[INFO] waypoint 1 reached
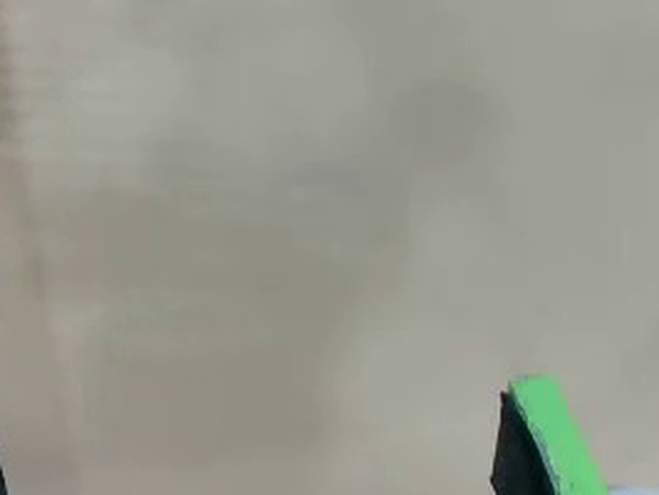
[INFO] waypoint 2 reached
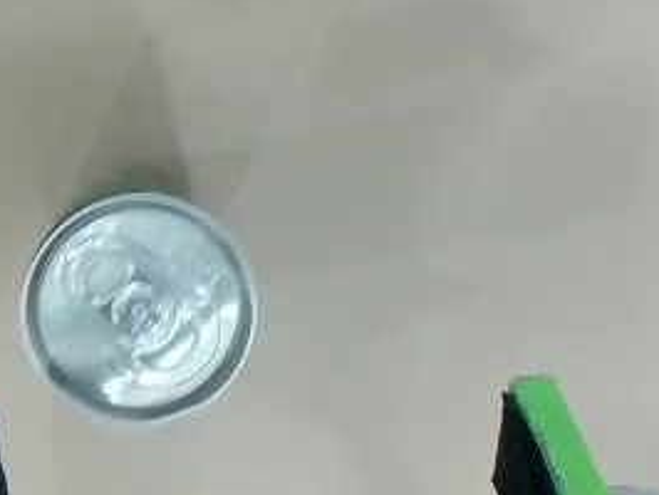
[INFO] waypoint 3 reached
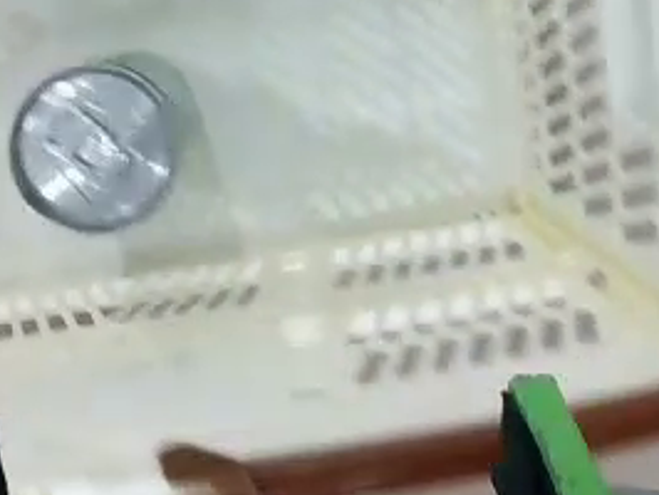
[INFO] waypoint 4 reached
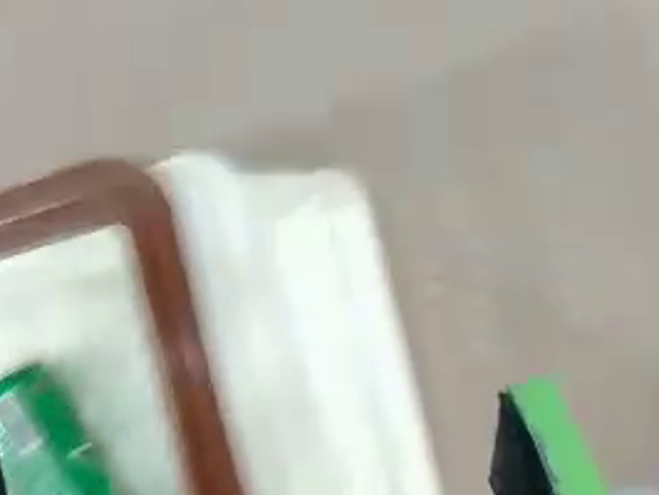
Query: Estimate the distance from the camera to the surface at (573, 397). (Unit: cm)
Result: 37.7 centimetres
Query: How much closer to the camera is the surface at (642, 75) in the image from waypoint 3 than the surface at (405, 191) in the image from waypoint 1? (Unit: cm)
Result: 16.5 centimetres
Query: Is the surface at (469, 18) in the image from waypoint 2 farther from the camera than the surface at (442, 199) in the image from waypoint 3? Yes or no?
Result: No
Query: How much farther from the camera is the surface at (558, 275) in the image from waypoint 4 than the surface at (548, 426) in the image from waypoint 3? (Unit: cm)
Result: 25.1 centimetres
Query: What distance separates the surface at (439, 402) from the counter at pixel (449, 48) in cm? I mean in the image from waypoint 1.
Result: 16.7 centimetres
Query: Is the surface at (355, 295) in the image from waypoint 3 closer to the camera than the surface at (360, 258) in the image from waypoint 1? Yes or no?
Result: Yes
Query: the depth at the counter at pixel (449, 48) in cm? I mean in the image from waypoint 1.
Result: 42.3 centimetres
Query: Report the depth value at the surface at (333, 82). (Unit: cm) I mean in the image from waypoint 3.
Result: 38.7 centimetres
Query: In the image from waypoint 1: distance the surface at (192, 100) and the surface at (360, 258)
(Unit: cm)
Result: 10.5 centimetres
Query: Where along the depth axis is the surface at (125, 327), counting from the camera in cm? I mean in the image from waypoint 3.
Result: 33.5 centimetres
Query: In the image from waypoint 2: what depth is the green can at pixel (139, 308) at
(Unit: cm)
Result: 19.2 centimetres
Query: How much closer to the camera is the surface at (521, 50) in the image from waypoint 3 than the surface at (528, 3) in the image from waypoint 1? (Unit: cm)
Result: 7.8 centimetres
